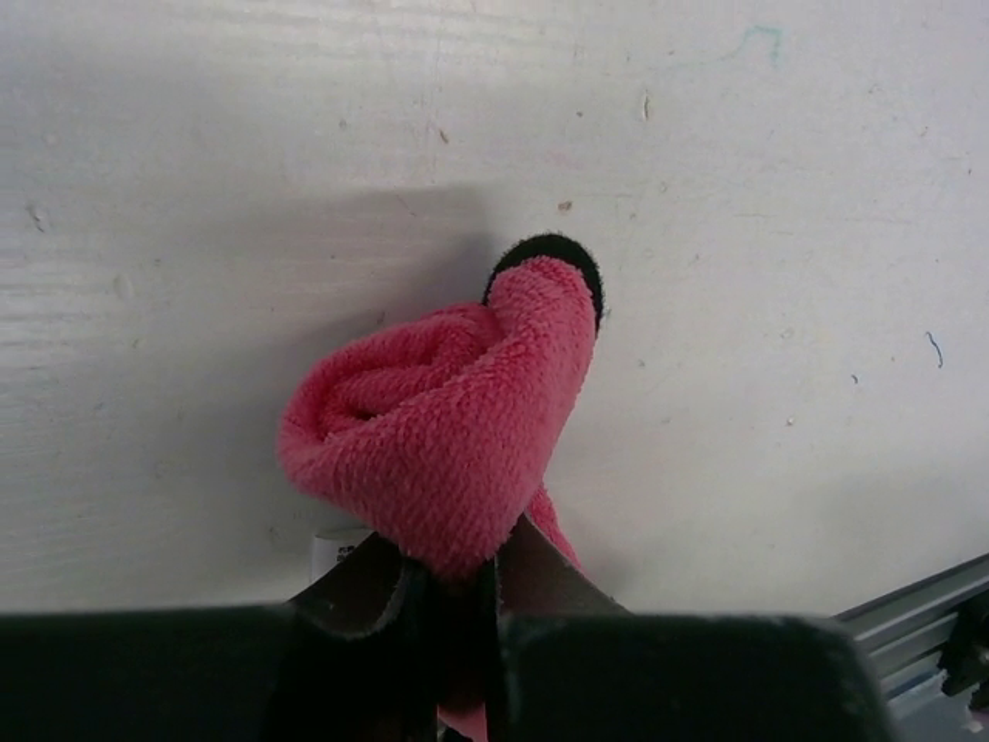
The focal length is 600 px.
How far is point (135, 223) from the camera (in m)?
0.10
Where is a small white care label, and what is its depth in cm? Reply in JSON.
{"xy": [331, 547], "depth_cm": 14.4}
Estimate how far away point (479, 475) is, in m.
0.09
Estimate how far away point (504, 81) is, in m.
0.12
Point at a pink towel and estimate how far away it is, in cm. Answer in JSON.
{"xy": [424, 428], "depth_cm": 9.1}
